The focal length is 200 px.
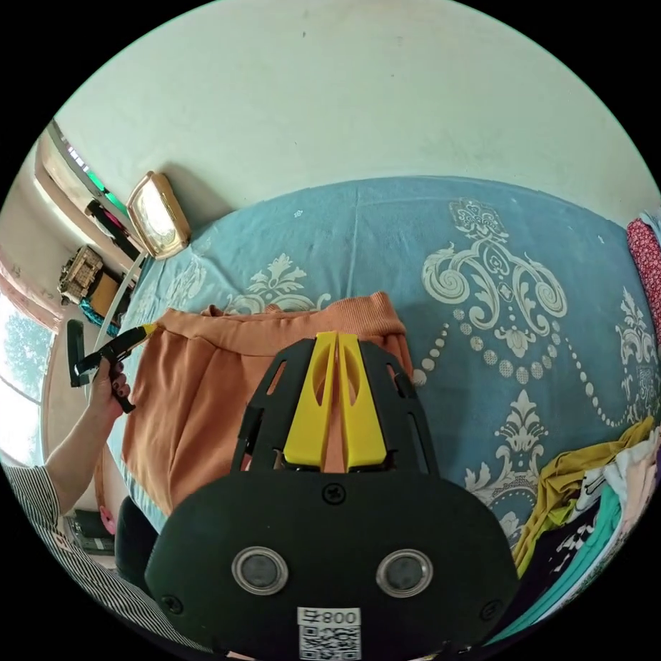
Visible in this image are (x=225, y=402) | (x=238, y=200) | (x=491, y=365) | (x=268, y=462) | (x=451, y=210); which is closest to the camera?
(x=268, y=462)

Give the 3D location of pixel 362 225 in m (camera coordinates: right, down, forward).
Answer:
(0.063, -0.207, 0.363)

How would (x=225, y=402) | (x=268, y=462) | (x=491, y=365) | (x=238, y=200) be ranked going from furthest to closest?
(x=238, y=200), (x=225, y=402), (x=491, y=365), (x=268, y=462)

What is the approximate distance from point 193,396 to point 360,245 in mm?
381

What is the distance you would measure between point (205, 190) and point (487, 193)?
88.0cm

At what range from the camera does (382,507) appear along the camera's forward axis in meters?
0.039

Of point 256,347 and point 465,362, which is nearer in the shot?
point 465,362

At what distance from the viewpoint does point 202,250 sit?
581 mm

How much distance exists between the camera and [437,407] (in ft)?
0.654

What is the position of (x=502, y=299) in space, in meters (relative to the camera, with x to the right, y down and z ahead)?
(0.244, -0.047, 0.221)

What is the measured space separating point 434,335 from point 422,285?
79 millimetres

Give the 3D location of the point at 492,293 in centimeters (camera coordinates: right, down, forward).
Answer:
(23.2, -5.5, 22.9)

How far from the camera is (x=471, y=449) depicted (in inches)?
6.45

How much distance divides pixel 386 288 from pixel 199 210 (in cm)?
84.0

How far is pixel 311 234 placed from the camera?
1.310 feet

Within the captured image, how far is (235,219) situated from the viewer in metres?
0.587

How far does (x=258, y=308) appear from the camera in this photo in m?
0.361

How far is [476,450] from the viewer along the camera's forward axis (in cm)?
16.1

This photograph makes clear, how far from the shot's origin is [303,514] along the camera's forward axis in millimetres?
38

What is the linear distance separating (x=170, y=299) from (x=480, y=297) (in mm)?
802

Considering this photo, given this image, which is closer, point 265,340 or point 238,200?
point 265,340

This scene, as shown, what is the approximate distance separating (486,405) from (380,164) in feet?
1.890

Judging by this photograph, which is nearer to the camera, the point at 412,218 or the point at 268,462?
the point at 268,462
